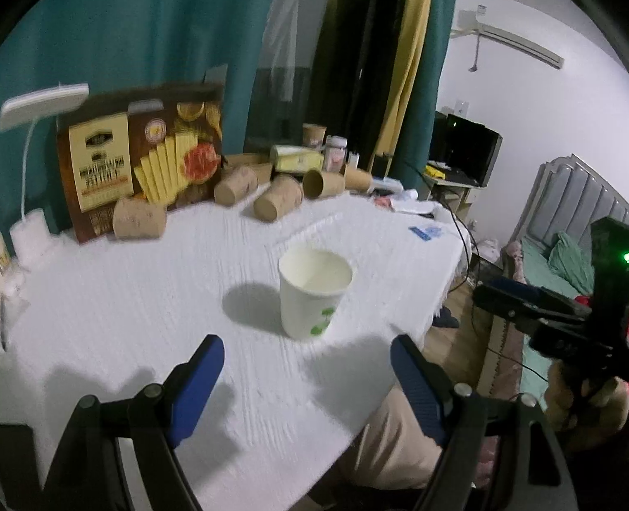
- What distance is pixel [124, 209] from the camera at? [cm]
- around 32.4 cm
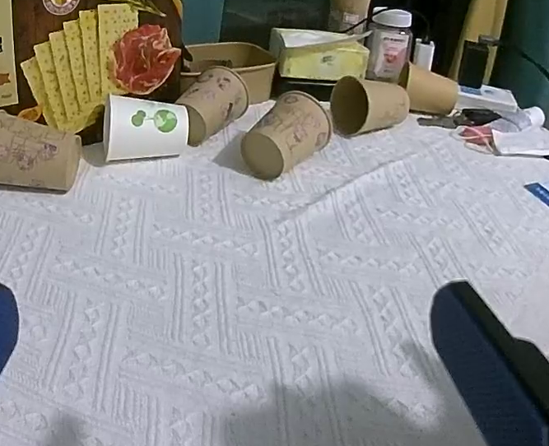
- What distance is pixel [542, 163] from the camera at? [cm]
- around 61.0 cm
